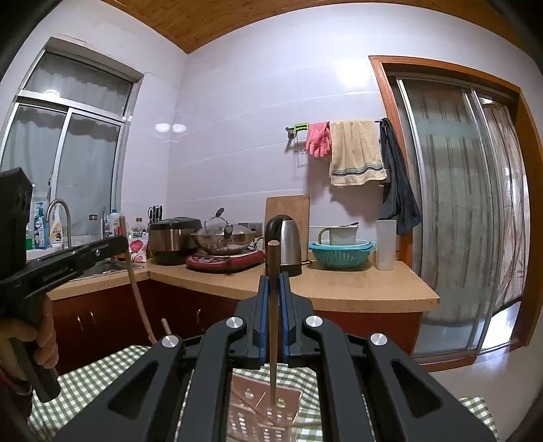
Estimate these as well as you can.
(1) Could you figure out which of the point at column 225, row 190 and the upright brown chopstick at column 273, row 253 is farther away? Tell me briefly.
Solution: I think the point at column 225, row 190.
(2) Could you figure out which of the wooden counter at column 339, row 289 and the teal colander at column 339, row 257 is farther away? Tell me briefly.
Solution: I think the teal colander.
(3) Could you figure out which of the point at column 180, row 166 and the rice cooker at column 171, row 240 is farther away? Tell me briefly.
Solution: I think the point at column 180, row 166.
